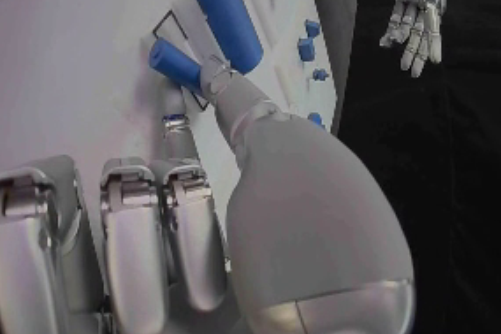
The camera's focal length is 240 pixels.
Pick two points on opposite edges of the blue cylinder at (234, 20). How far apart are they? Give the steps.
Actual span ≈ 2.6 cm
Edge pixels: (213, 30), (248, 14)
Span in pixels = √((248 - 213)² + (30 - 14)²) = 38 px
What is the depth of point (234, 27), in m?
0.150
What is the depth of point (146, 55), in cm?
13.3
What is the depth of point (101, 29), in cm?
11.1
